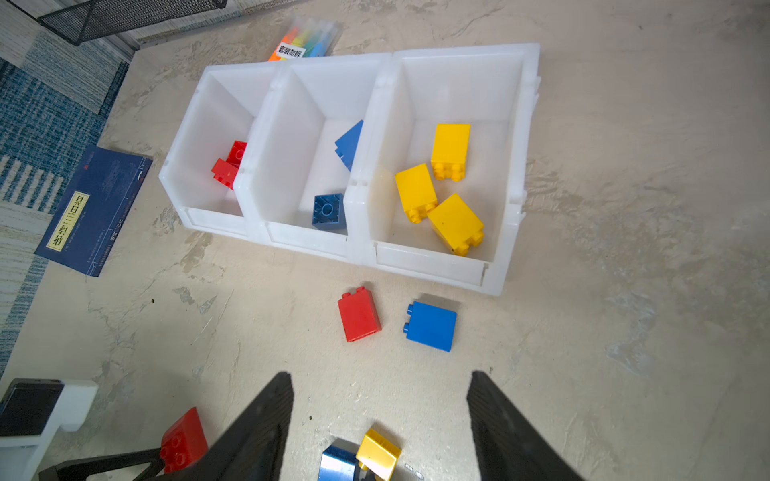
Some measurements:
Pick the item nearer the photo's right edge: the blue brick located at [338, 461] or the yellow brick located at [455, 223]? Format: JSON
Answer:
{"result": "the yellow brick"}
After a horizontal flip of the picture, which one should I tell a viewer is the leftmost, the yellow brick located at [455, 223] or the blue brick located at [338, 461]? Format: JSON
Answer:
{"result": "the yellow brick"}
